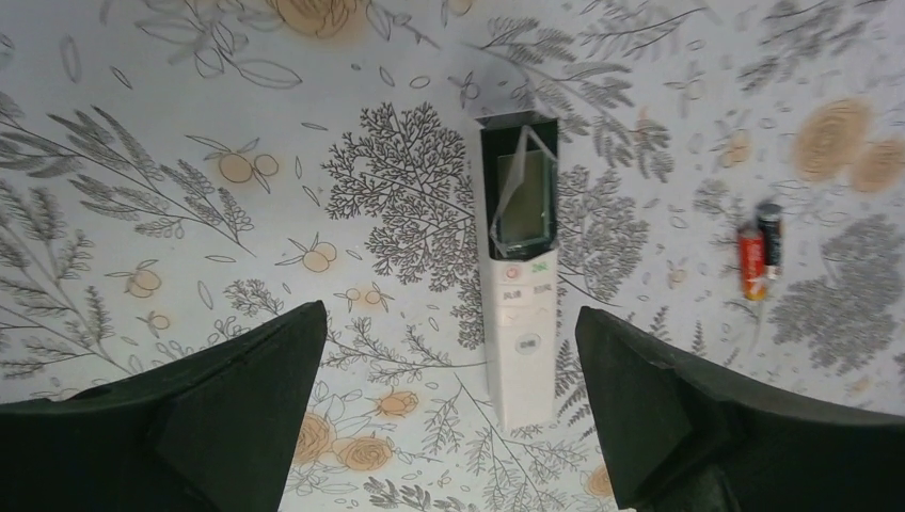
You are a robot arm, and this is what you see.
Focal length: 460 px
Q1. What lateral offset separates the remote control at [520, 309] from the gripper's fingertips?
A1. 1.2 in to the right

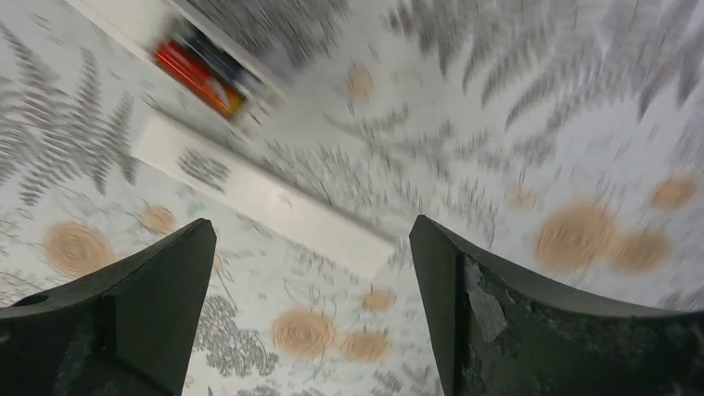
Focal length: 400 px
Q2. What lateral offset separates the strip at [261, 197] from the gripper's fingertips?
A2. 1.1 in to the left

